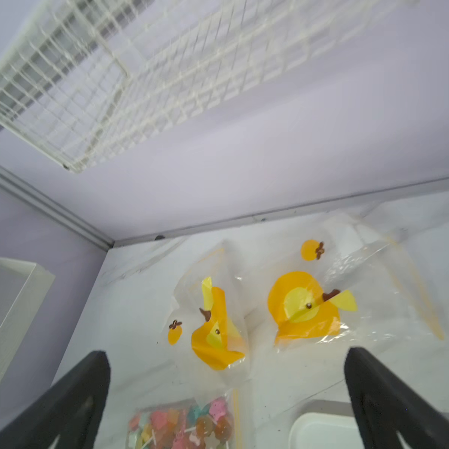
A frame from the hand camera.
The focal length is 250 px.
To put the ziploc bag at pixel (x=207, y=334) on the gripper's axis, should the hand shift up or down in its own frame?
Down

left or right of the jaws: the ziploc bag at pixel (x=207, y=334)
Left

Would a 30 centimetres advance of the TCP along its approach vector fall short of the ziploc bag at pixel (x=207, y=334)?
No

